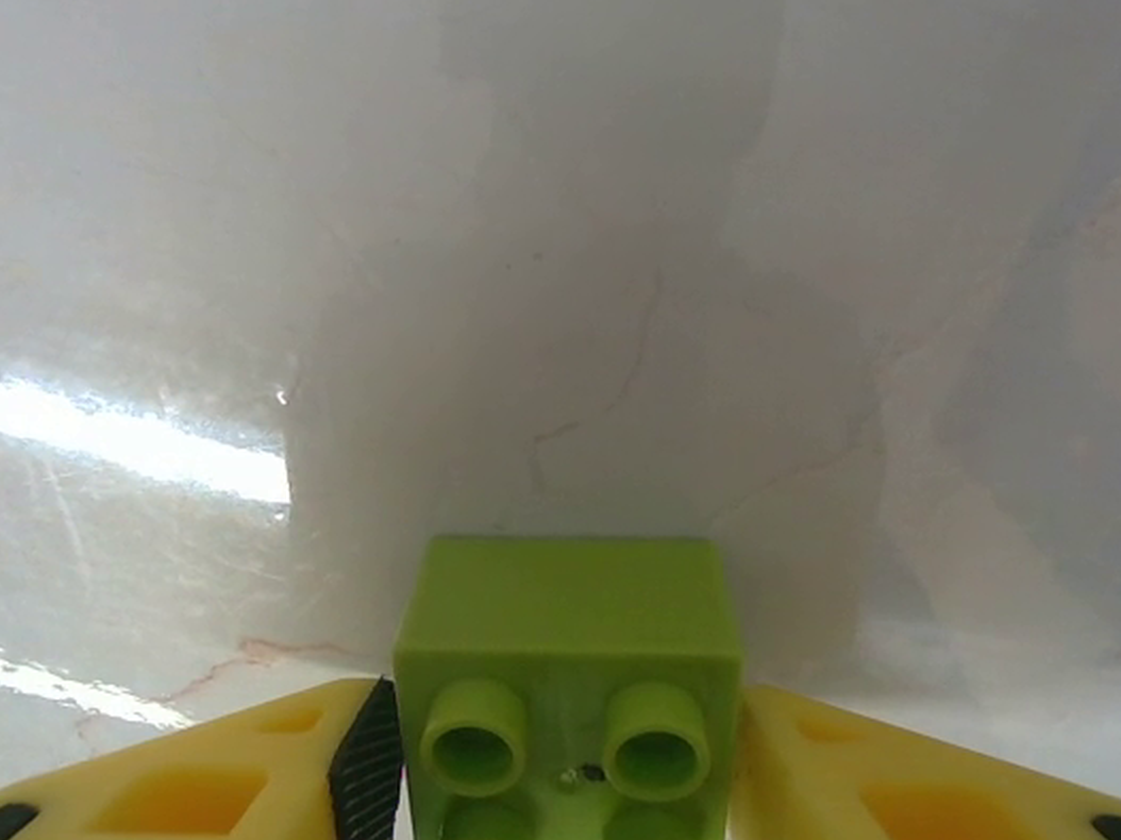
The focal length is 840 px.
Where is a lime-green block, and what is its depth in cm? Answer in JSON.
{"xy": [569, 666], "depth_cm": 7.5}
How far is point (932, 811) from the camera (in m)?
0.071
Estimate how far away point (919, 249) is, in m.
0.076
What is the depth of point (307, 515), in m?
0.092
